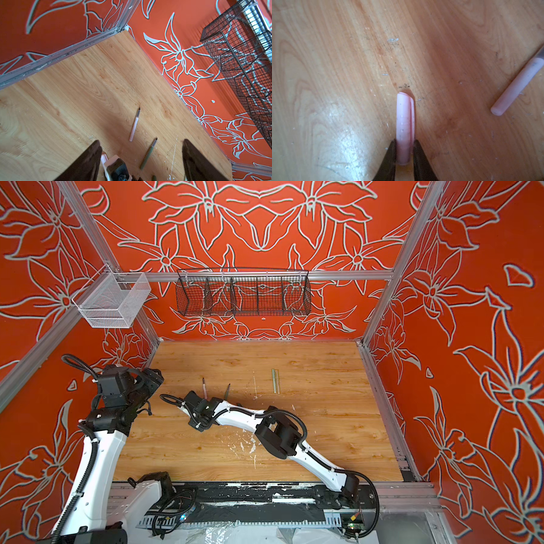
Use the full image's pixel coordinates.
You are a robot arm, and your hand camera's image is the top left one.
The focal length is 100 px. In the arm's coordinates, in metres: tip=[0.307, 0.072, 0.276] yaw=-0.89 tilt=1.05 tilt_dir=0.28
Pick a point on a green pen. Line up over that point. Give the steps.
Green pen: at (148, 155)
Spot straight below the gripper: (86, 142)
Gap right in the picture ≈ 0.217 m
Gap up in the picture ≈ -0.040 m
Picture right, in the arm's axes = (cos(yaw), sin(yaw)) = (cos(-0.89), sin(-0.89)) = (0.629, -0.777)
Picture up, in the arm's axes = (-sin(yaw), cos(yaw)) = (0.777, 0.629)
Move = gap right · picture right + gap up · picture up = 0.217 · (0.629, -0.777) + (-0.040) · (0.777, 0.629) = (0.105, -0.194) m
Target = tip + move = (0.307, 0.072) + (0.105, -0.194) = (0.412, -0.122) m
Distance to move = √(0.105² + (-0.194)²) = 0.221 m
Lined up before moving (within 0.02 m)? 0.221 ≥ 0.02, so no
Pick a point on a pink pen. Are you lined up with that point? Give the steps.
Pink pen: at (134, 126)
Spot straight below the gripper: (86, 142)
Gap right in the picture ≈ 0.153 m
Gap up in the picture ≈ 0.049 m
Picture right, in the arm's axes = (cos(yaw), sin(yaw)) = (cos(-0.89), sin(-0.89)) = (0.629, -0.777)
Picture up, in the arm's axes = (-sin(yaw), cos(yaw)) = (0.777, 0.629)
Move = gap right · picture right + gap up · picture up = 0.153 · (0.629, -0.777) + 0.049 · (0.777, 0.629) = (0.134, -0.088) m
Target = tip + move = (0.307, 0.072) + (0.134, -0.088) = (0.441, -0.016) m
Distance to move = √(0.134² + (-0.088)²) = 0.160 m
Lined up (within 0.02 m)? 0.160 ≥ 0.02, so no
